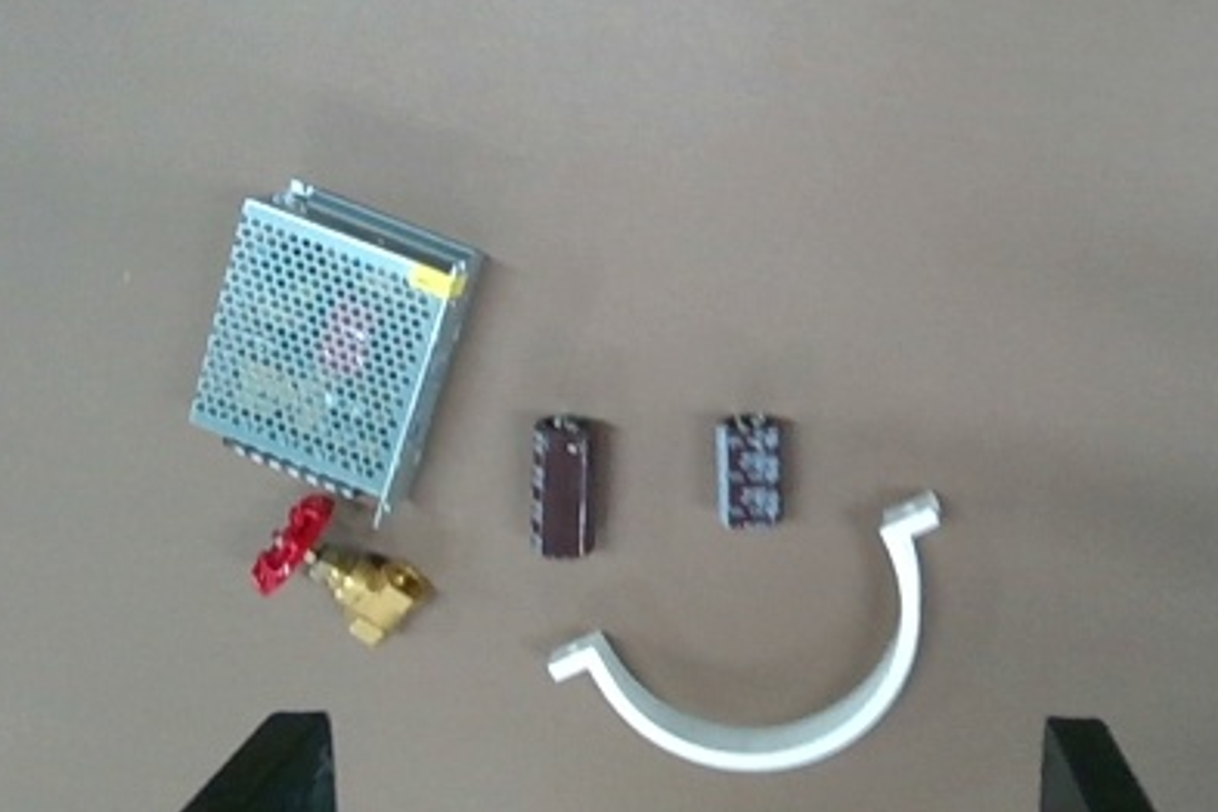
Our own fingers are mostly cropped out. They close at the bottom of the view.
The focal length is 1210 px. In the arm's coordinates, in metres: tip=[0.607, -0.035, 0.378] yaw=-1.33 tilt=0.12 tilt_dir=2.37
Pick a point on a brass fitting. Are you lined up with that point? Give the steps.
Brass fitting: pixel (376, 587)
Spot straight below the gripper: (829, 336)
Offset right in the picture ≈ -0.216 m
Offset up in the picture ≈ -0.119 m
Picture right, in the arm's axes = (cos(yaw), sin(yaw)) = (cos(-1.33), sin(-1.33)) = (0.238, -0.971)
Picture up, in the arm's axes = (-sin(yaw), cos(yaw)) = (0.971, 0.238)
Move = offset right × picture right + offset up × picture up = -0.216 × (0.238, -0.971) + (-0.119) × (0.971, 0.238) = (-0.167, 0.181) m
Goal = tip + move = (0.607, -0.035) + (-0.167, 0.181) = (0.440, 0.146) m
Length of the move = √((-0.167)² + 0.181²) = 0.246 m
Lined up (within 0.02 m)? 0.246 ≥ 0.02, so no
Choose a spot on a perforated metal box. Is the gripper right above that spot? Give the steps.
Perforated metal box: pixel (342, 299)
Spot straight below the gripper: (829, 336)
Offset right in the picture ≈ -0.212 m
Offset up in the picture ≈ 0.022 m
Picture right, in the arm's axes = (cos(yaw), sin(yaw)) = (cos(-1.33), sin(-1.33)) = (0.238, -0.971)
Picture up, in the arm's axes = (-sin(yaw), cos(yaw)) = (0.971, 0.238)
Move = offset right × picture right + offset up × picture up = -0.212 × (0.238, -0.971) + 0.022 × (0.971, 0.238) = (-0.029, 0.211) m
Goal = tip + move = (0.607, -0.035) + (-0.029, 0.211) = (0.578, 0.176) m
Length of the move = √((-0.029)² + 0.211²) = 0.213 m
Lined up (within 0.02 m)? 0.213 ≥ 0.02, so no
